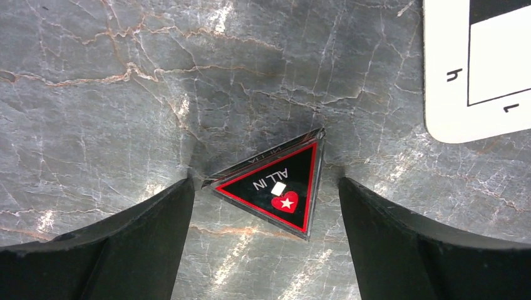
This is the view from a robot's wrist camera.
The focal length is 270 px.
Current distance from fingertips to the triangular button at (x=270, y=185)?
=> 6 mm
